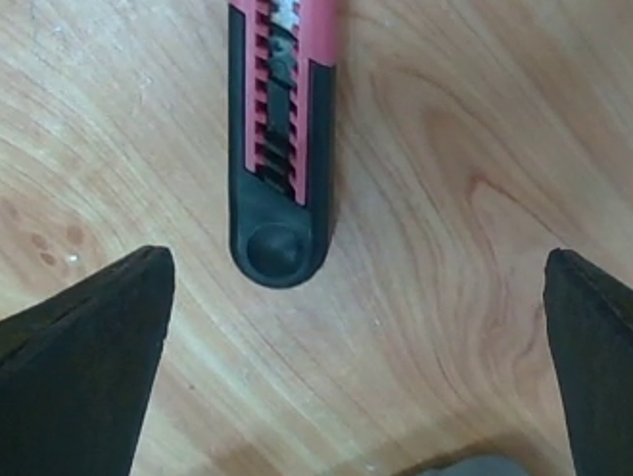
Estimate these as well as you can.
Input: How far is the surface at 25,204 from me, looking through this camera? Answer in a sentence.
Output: That's 21.0 cm.
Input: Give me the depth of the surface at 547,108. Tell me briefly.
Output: About 17.8 cm from the camera.
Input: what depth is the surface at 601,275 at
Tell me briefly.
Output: 12.4 cm from the camera.
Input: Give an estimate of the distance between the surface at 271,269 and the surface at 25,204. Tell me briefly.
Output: Looks like 7.4 cm.
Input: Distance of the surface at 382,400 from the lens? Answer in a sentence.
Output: It's about 21.9 cm away.
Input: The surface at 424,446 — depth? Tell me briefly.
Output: Estimated at 22.4 cm.
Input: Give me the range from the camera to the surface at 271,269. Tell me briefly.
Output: Depth: 18.7 cm.
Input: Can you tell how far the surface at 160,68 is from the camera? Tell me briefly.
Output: Roughly 18.9 cm.
